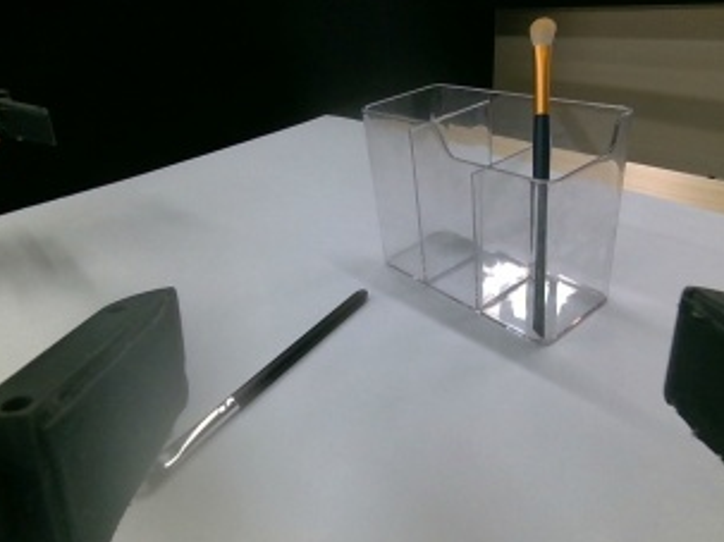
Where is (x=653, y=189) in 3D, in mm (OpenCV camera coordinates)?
(239, -67, 416)

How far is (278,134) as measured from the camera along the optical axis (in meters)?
0.636

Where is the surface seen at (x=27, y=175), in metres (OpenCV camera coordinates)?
(-0.628, -0.180, 0.989)

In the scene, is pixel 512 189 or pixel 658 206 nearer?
pixel 512 189

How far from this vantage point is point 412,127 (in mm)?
254

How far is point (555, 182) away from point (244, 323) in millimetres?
184

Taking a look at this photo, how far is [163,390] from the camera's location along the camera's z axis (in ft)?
0.244

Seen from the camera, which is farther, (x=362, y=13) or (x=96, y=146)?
(x=362, y=13)

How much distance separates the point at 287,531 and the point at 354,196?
11.60 inches

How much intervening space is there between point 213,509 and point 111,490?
15.1cm

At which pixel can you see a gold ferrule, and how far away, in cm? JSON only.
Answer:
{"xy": [543, 87], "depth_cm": 24.9}

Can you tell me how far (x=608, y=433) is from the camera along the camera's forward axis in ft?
0.645

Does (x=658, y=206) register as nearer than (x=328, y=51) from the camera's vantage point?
Yes

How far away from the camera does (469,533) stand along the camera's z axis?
17.1 centimetres

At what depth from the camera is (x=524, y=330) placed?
0.820ft

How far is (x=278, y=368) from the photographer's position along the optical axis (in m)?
0.254

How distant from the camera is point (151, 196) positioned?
505mm

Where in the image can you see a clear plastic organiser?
[495, 211]

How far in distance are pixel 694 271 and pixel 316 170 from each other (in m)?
0.334
